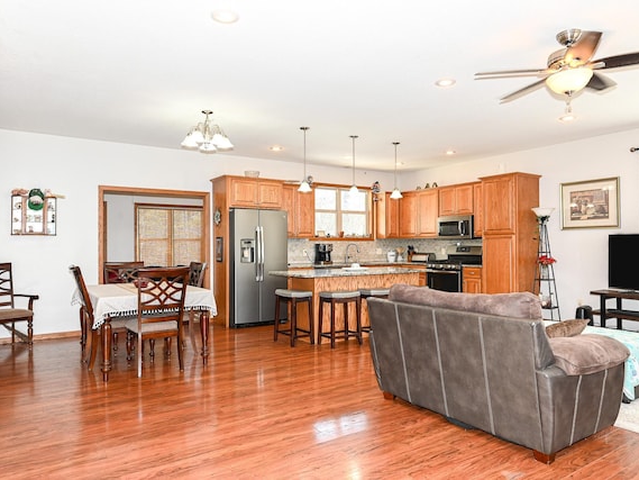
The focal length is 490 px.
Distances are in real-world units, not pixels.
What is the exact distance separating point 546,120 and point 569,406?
4167mm

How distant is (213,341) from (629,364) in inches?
174

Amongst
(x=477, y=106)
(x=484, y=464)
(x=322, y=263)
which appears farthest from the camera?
(x=322, y=263)

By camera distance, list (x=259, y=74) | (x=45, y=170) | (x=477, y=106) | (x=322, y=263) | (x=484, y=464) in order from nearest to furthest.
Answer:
(x=484, y=464), (x=259, y=74), (x=477, y=106), (x=45, y=170), (x=322, y=263)

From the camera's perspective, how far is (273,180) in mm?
7694

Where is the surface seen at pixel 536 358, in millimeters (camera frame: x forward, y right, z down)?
(2562, 1145, 623)

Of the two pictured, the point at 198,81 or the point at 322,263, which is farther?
the point at 322,263

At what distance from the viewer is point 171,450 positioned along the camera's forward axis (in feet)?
9.39

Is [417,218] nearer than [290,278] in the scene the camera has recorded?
No

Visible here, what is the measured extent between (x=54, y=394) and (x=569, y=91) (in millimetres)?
4435

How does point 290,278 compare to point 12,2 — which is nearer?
point 12,2

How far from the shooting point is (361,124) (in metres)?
5.87

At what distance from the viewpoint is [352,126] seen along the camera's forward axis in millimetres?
5975

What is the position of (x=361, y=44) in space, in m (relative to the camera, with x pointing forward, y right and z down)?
(3.54, 0.30, -1.43)

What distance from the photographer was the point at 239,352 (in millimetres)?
5429

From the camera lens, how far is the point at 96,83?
14.4ft

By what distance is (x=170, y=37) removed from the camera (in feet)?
11.2

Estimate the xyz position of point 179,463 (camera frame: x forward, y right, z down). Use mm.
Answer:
(2684, -775, 1233)

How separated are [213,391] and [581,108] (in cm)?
475

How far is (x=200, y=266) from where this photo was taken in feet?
18.6

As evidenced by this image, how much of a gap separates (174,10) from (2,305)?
435cm

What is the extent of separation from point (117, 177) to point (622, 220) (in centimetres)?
688

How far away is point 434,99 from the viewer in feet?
16.0
